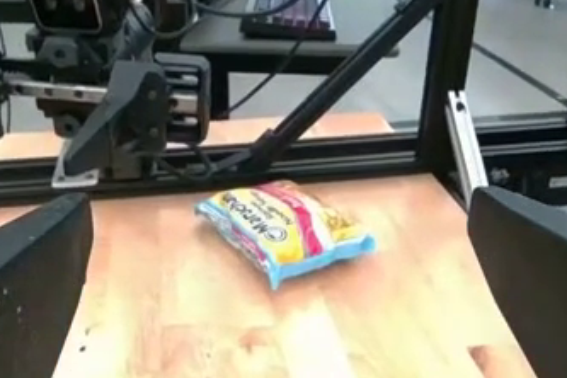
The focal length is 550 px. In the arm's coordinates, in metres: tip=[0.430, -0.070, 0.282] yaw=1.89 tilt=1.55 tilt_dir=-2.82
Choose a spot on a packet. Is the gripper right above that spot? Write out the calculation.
Packet: pixel (286, 230)
Where the gripper would land: below the image
Gap right in the image ≈ 0.040 m
Gap up in the image ≈ 0.324 m
Image right, in the arm's axes = (cos(yaw), sin(yaw)) = (cos(1.89), sin(1.89)) = (-0.314, 0.949)
Image up, in the arm's axes = (-sin(yaw), cos(yaw)) = (-0.949, -0.314)
Move = gap right × image right + gap up × image up = 0.040 × (-0.314, 0.949) + 0.324 × (-0.949, -0.314) = (-0.320, -0.064) m
New position = tip + move = (0.430, -0.070) + (-0.320, -0.064) = (0.110, -0.134) m
Length of the move = √((-0.320)² + (-0.064)²) = 0.326 m
Lined up (within 0.02 m)? 0.326 ≥ 0.02, so no
